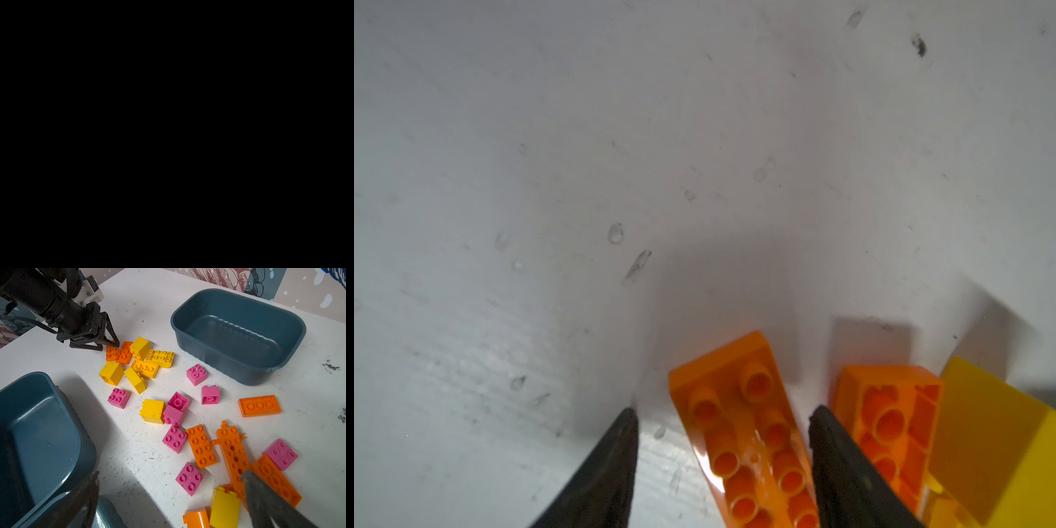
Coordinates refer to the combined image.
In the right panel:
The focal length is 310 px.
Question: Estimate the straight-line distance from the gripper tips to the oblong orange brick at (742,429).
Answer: 0.3 inches.

